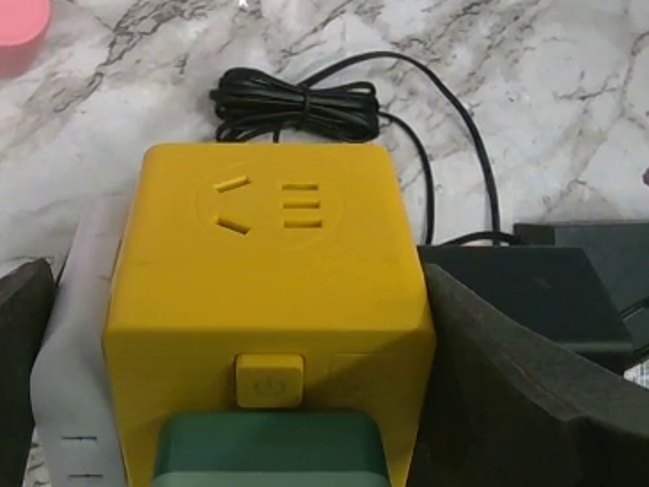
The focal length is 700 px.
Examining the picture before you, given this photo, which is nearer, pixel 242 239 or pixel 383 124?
pixel 242 239

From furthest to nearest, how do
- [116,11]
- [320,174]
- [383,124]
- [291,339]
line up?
[383,124]
[116,11]
[320,174]
[291,339]

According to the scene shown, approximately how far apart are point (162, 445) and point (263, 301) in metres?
0.031

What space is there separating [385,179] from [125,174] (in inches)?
4.83

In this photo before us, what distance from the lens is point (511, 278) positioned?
166mm

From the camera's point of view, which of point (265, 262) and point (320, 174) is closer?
point (265, 262)

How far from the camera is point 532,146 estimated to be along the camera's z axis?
12.22 inches

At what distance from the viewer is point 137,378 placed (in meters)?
0.122

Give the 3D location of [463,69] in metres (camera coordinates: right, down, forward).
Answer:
(0.058, -0.073, 0.294)

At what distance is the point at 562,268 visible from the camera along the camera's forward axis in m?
0.170

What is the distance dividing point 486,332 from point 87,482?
8.8cm

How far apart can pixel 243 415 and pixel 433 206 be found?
18.2 centimetres

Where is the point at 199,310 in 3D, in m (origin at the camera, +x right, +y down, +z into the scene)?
(-0.022, 0.012, 0.120)

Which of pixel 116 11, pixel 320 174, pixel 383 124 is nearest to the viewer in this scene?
pixel 320 174

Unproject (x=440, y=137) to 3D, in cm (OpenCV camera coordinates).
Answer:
(4.8, -4.4, 29.1)

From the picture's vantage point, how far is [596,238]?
11.63 inches

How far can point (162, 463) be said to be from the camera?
119 mm

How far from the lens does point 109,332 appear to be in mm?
116

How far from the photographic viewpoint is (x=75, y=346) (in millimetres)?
126

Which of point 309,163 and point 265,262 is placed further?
point 309,163

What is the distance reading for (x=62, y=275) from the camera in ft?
0.478

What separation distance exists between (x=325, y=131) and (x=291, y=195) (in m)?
0.122
